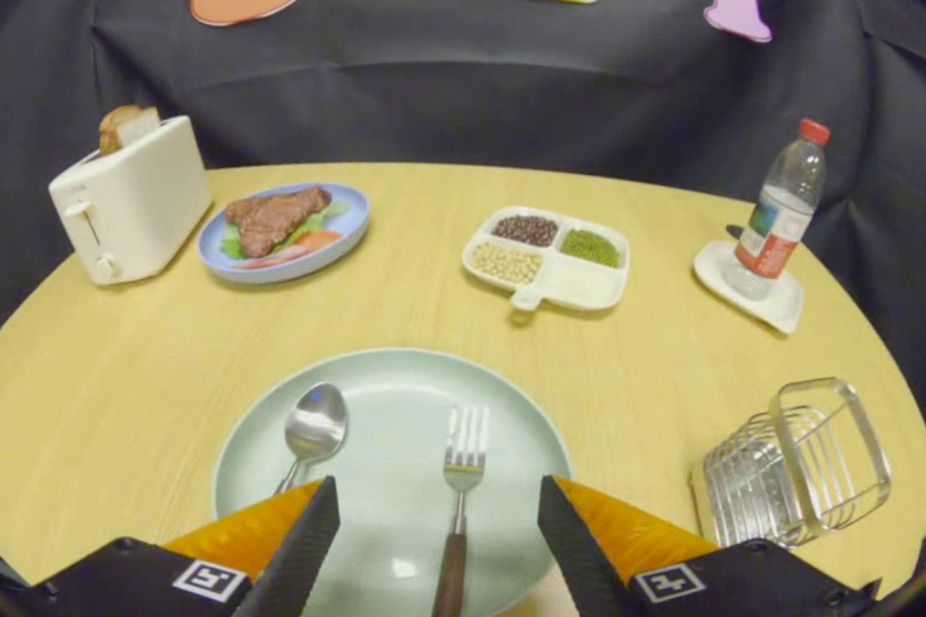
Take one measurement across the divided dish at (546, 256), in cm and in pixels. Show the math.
True span ≈ 16.0 cm
Edges: (467, 245), (626, 283)
Span in the image = sqrt((626 - 467)^2 + (283 - 245)^2) = 163 px
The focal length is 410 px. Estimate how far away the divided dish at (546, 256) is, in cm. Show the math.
Distance = focal length * true span / span in the image = 410 * 16.0 / 163 = 40.2 cm
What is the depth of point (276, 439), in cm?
22.1
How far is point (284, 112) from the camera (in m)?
0.668
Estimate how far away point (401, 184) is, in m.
0.551
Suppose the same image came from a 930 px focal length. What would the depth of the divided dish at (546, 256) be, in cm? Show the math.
Distance = focal length * true span / span in the image = 930 * 16.0 / 163 = 91.3 cm
